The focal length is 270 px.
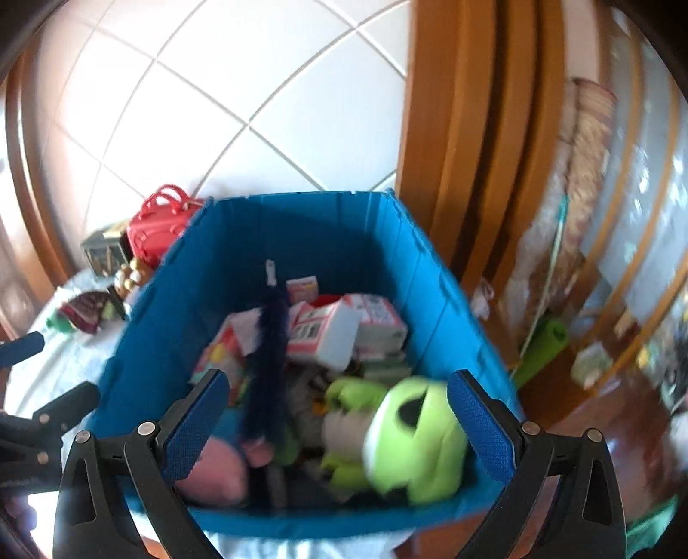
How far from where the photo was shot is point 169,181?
0.664m

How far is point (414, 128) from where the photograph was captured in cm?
58.0

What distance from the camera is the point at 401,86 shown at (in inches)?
22.50

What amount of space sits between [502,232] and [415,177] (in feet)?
1.336

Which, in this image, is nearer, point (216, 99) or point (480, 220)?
point (216, 99)

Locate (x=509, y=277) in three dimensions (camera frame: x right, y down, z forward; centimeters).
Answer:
(68.3, -5.6, 91.7)

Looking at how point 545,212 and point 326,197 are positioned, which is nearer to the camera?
point 326,197

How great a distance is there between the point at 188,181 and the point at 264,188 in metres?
0.257

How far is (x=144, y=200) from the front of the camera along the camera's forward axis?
2.222 feet

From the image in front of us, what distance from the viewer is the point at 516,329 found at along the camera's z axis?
104.1cm

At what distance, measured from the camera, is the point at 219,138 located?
2.030ft

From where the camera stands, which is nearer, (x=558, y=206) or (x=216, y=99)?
(x=216, y=99)

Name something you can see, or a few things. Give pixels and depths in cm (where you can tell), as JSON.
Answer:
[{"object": "blue plastic bin", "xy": [164, 327]}, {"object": "green frog plush", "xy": [409, 439]}, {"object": "red bear case", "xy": [157, 224], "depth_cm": 59.4}, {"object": "dark blue feather wand", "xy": [269, 361]}]

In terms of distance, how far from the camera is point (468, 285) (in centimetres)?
92.0

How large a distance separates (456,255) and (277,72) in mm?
834

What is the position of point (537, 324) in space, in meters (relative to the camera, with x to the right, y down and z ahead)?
(0.941, 0.160, 1.007)

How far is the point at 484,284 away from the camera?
0.943 meters

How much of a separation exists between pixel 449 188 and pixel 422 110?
0.238 meters
